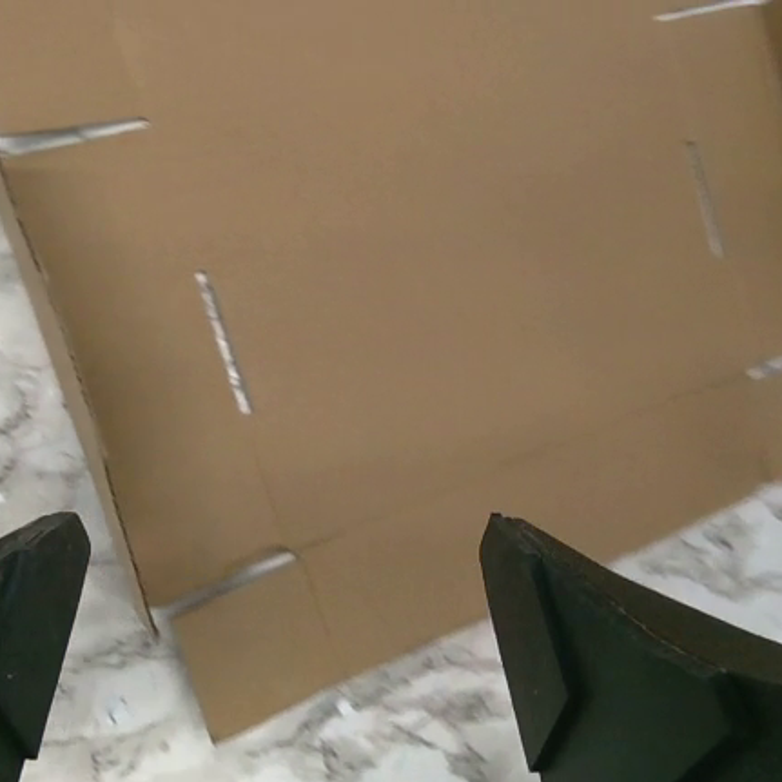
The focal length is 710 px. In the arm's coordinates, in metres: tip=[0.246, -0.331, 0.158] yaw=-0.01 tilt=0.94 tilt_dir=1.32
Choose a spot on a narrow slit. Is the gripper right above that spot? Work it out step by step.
Narrow slit: at (209, 298)
Spot straight below the gripper: (188, 500)
Gap right in the image ≈ 0.008 m
Gap up in the image ≈ 0.081 m
Image right, in the arm's axes = (cos(yaw), sin(yaw)) = (cos(-0.01), sin(-0.01)) = (1.000, -0.010)
Image up, in the arm's axes = (-sin(yaw), cos(yaw)) = (0.010, 1.000)
Move = gap right × image right + gap up × image up = 0.008 × (1.000, -0.010) + 0.081 × (0.010, 1.000) = (0.009, 0.081) m
New position = tip + move = (0.246, -0.331) + (0.009, 0.081) = (0.255, -0.250) m
Length of the move = √(0.009² + 0.081²) = 0.081 m
Lined up (within 0.02 m)? 0.081 ≥ 0.02, so no
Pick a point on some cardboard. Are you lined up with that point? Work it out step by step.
Cardboard: at (496, 244)
Spot straight below the gripper: (188, 500)
Gap right in the image ≈ 0.138 m
Gap up in the image ≈ 0.113 m
Image right, in the arm's axes = (cos(yaw), sin(yaw)) = (cos(-0.01), sin(-0.01)) = (1.000, -0.010)
Image up, in the arm's axes = (-sin(yaw), cos(yaw)) = (0.010, 1.000)
Move = gap right × image right + gap up × image up = 0.138 × (1.000, -0.010) + 0.113 × (0.010, 1.000) = (0.139, 0.112) m
New position = tip + move = (0.246, -0.331) + (0.139, 0.112) = (0.385, -0.219) m
Length of the move = √(0.139² + 0.112²) = 0.179 m
Lined up (within 0.02 m)? 0.179 ≥ 0.02, so no
